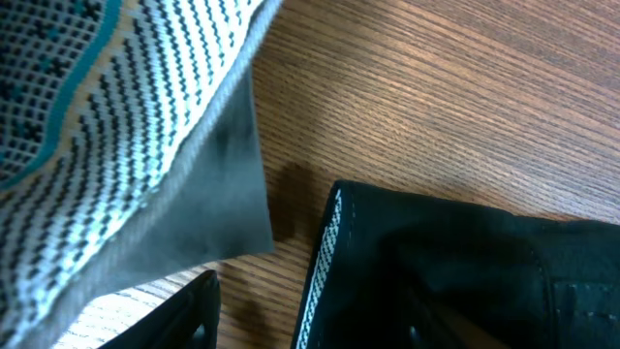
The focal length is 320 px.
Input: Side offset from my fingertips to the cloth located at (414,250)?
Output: Should be 3.1 cm right.
